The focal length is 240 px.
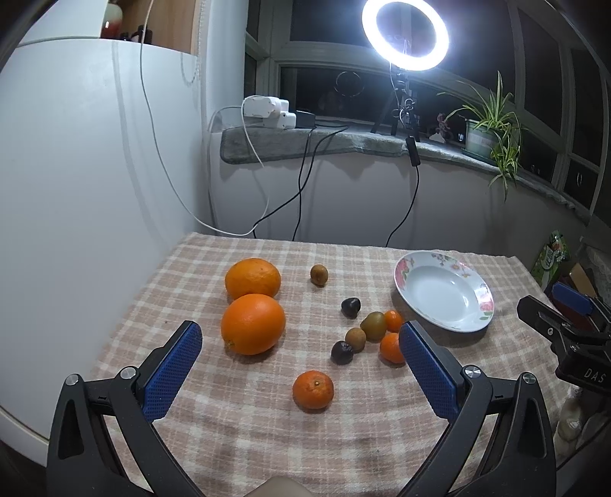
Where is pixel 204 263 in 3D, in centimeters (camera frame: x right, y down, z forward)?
(-16.7, 1.5, 38.1)

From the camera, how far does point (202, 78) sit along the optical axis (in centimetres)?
39.2

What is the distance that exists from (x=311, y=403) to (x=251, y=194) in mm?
496

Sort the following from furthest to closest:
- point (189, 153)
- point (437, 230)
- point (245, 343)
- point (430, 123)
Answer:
point (430, 123)
point (437, 230)
point (189, 153)
point (245, 343)

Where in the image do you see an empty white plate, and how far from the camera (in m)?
[477,290], 0.305 m

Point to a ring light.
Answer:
(404, 34)

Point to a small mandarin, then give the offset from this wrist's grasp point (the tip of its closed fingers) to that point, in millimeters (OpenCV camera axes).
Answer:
[312,389], offset (11, 86, 55)

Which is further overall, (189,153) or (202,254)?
(189,153)

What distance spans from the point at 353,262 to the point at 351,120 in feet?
3.42

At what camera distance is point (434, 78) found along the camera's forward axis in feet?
2.75

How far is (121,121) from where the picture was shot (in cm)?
21.6

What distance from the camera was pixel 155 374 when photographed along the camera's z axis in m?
0.06

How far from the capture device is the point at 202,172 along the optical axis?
51.4cm

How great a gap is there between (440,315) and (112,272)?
1.553 feet

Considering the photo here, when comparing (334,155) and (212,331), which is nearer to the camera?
(212,331)

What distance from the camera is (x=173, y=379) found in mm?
74

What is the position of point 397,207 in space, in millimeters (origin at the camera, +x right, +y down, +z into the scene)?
(245, -118, 553)

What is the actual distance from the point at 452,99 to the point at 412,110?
0.86 meters

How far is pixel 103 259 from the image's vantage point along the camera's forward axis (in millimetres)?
232

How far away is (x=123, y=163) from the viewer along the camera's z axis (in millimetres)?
246
